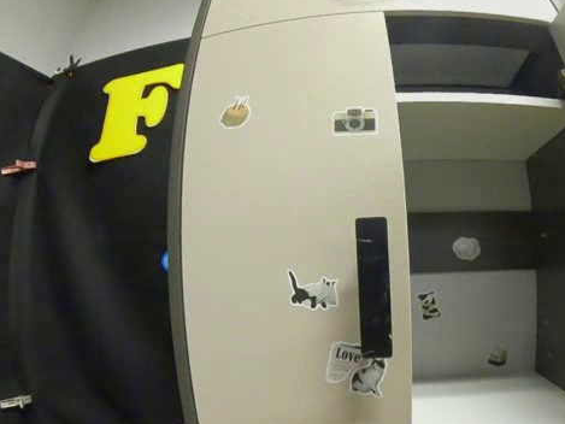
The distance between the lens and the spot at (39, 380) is 0.845 metres.
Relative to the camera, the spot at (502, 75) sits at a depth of 0.582 metres.
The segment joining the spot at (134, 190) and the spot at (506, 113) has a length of 0.860 metres.
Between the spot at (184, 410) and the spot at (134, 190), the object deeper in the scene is the spot at (134, 190).
